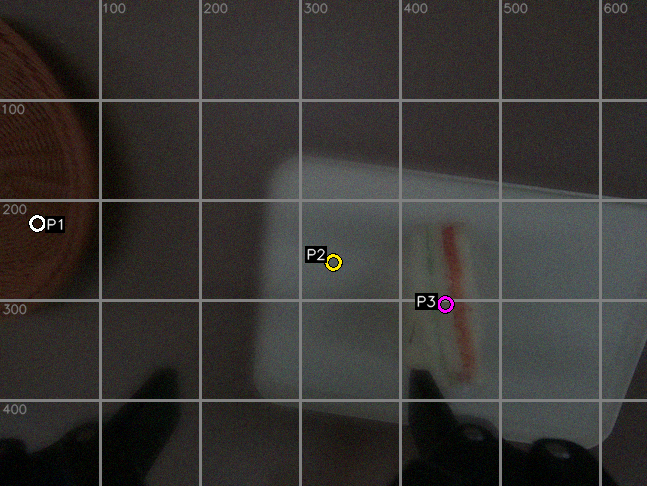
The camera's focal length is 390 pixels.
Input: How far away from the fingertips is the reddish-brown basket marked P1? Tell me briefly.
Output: Around 36.4 cm to the reddish-brown basket marked P1.
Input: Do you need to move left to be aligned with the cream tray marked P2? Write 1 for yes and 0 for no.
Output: 0
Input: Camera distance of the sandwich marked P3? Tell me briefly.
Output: It's roughly 32.2 cm from the lens.
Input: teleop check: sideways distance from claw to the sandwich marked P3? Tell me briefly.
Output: Roughly 11.1 cm right for the sandwich marked P3.
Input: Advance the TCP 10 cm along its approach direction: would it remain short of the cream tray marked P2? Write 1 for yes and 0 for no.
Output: 1
